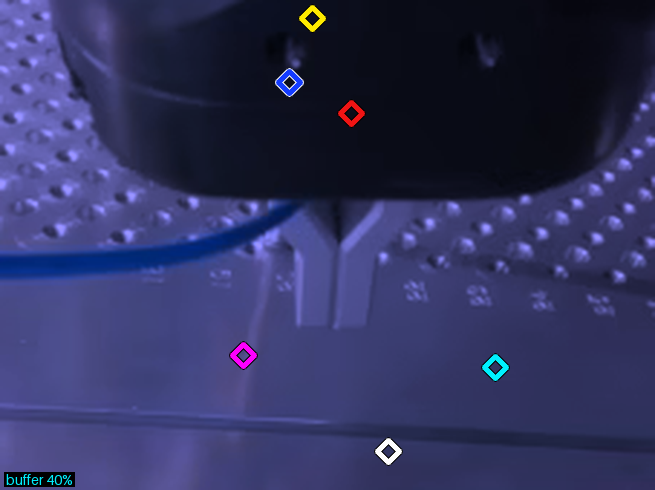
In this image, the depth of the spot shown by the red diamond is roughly three inches.
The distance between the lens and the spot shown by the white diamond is nine inches.
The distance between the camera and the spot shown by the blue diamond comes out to three inches.
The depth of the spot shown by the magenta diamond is nine inches.
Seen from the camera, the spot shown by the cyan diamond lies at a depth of ten inches.
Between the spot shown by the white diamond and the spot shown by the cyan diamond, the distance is two inches.
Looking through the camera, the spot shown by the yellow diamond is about three inches away.
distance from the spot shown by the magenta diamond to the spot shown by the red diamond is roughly six inches
